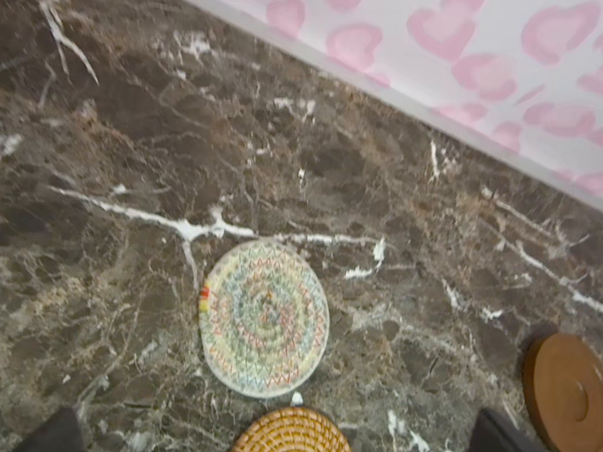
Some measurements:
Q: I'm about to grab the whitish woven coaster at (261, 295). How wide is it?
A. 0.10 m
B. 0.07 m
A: A
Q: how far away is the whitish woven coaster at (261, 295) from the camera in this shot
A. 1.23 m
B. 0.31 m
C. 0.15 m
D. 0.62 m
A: B
